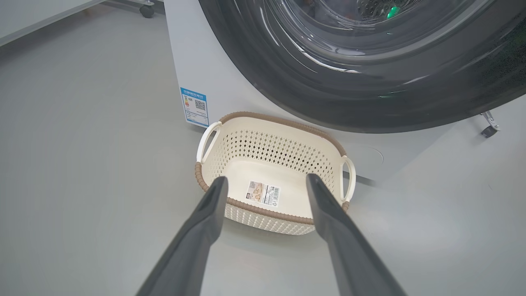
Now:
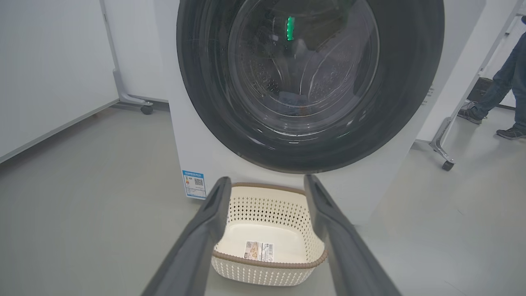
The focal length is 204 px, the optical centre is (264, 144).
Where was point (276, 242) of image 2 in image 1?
[283, 186]
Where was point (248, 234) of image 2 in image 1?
[252, 174]
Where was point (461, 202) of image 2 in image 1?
[494, 175]
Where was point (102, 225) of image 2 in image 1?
[89, 140]
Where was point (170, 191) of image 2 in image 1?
[168, 112]
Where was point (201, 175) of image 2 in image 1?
[203, 96]
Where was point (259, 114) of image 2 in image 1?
[291, 15]
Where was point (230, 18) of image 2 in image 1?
out of view
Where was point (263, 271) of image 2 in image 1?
[266, 221]
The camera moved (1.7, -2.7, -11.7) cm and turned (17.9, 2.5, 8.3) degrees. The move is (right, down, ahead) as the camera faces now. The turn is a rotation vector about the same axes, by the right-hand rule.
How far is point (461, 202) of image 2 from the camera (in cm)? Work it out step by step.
Same point in image 1: (494, 175)
Lens distortion: too large to triangulate
Depth ~ 79.0 cm
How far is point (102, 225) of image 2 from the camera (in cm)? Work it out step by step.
Same point in image 1: (89, 140)
Lens distortion: too large to triangulate
Depth ~ 54.9 cm
